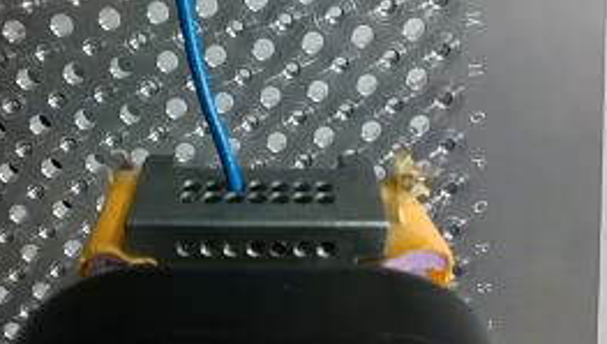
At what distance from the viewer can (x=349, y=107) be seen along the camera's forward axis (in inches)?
11.35

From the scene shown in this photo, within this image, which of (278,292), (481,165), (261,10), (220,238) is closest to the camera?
(278,292)

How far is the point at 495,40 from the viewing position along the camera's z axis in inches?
10.92

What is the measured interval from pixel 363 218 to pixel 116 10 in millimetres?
187

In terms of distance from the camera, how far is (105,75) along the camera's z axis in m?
0.28

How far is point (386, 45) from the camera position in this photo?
0.28 metres

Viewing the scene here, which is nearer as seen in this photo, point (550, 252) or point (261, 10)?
point (261, 10)

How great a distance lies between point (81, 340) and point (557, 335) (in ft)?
0.96

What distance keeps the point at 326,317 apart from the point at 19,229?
26.3 centimetres

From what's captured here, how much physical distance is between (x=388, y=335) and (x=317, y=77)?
8.29 inches

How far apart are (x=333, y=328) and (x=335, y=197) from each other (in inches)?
1.91

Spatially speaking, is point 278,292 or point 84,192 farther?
point 84,192

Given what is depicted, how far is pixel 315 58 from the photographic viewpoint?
11.02 inches

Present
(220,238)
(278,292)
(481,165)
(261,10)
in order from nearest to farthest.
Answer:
(278,292) → (220,238) → (261,10) → (481,165)

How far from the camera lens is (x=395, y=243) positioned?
0.415 ft

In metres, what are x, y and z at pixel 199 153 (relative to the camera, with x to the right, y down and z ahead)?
(-0.045, -0.008, 0.296)

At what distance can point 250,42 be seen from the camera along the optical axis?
277mm

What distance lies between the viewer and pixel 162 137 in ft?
0.97

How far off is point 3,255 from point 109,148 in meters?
0.08

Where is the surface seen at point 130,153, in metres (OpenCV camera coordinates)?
(-0.075, -0.008, 0.296)

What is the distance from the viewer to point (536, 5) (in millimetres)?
272

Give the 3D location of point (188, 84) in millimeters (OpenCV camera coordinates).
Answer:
(-48, -37, 284)
